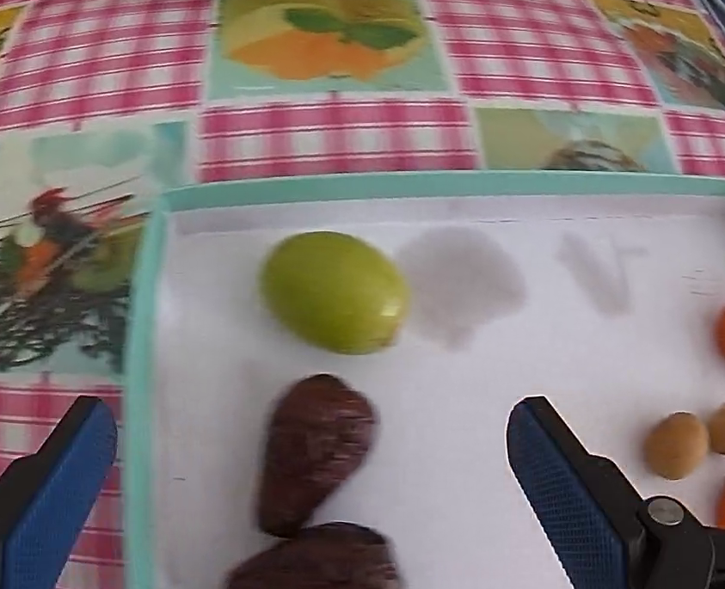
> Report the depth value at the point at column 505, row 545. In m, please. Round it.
The point at column 505, row 545 sits about 0.17 m away.
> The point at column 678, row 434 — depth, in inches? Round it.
Close to 7 in.
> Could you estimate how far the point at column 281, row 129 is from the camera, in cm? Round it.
About 22 cm.
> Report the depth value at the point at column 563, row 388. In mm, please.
Depth: 196 mm.
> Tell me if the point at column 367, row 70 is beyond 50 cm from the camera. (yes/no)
No.
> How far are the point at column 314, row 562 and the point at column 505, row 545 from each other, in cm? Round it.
Close to 7 cm.
